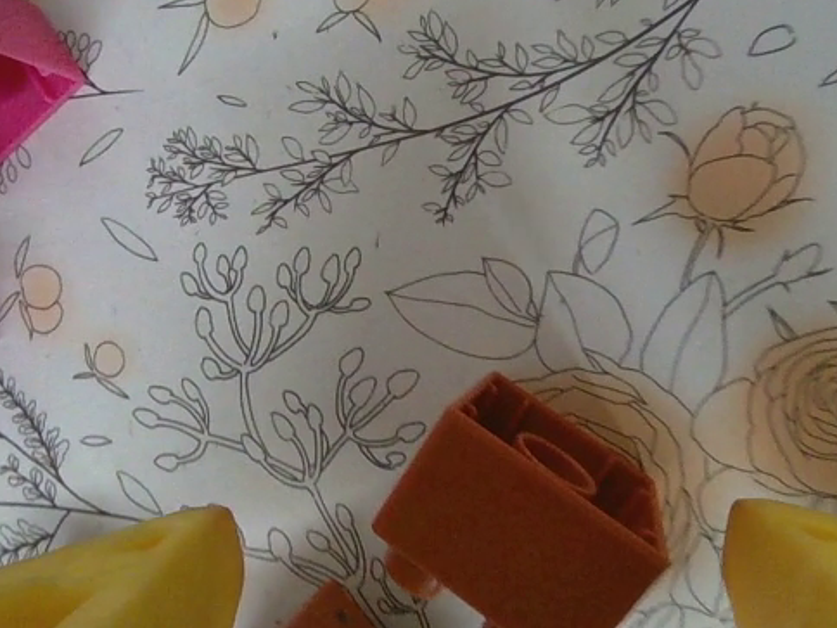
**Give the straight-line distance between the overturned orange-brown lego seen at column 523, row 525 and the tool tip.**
Roughly 15 millimetres.

